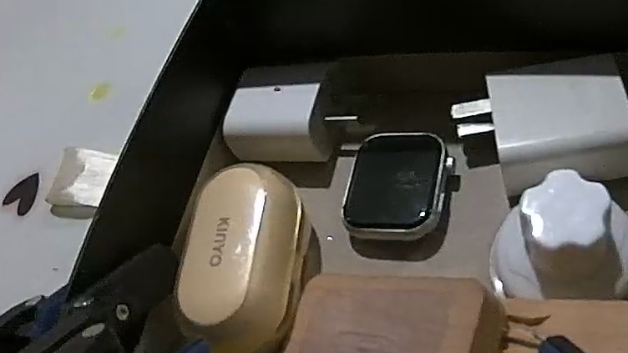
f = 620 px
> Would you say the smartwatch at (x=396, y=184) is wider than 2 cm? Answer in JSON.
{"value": true}
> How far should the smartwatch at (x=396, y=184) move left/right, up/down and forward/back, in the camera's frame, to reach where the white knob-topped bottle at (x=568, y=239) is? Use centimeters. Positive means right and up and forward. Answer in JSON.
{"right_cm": 5.1, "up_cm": -1.7, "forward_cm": -5.9}
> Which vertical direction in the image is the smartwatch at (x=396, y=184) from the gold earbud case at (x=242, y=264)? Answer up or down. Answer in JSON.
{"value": "up"}
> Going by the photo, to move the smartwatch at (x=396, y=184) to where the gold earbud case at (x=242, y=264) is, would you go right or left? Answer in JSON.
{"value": "left"}
